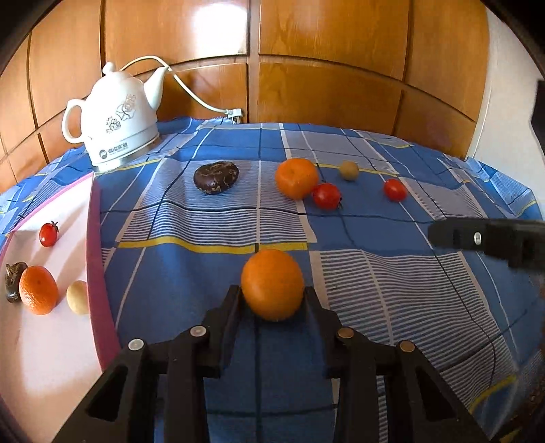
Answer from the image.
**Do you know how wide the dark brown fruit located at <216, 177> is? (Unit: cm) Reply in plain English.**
The real width of the dark brown fruit located at <216, 177> is roughly 4.6 cm.

